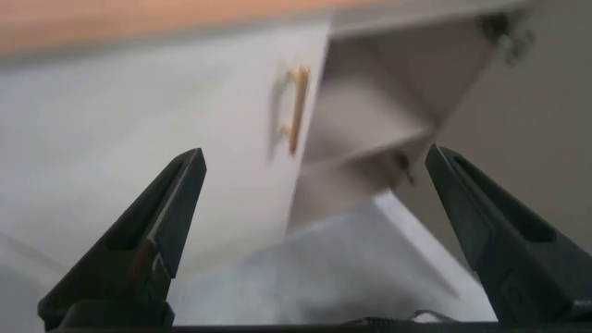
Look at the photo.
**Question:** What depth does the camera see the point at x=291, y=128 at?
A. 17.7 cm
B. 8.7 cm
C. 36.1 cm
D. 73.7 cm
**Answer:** C

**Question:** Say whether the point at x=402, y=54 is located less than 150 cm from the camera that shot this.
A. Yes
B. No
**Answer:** A

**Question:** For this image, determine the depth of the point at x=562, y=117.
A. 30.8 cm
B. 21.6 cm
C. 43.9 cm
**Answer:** C

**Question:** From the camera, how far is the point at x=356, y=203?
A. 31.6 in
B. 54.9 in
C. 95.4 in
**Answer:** A

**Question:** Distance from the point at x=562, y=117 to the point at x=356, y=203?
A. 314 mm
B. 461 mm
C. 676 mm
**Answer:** B

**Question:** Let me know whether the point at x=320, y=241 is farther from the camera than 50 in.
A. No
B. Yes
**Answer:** A

